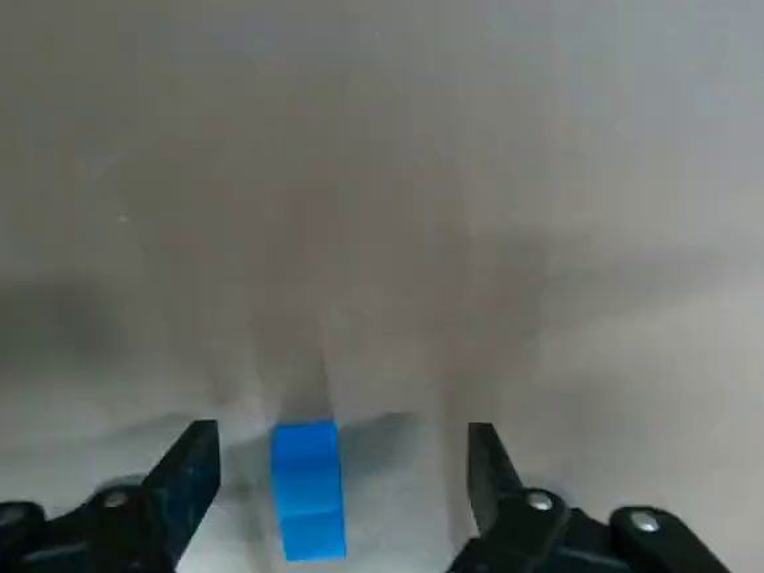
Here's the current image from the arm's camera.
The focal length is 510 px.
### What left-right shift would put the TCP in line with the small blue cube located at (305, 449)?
That's 1.2 cm to the left.

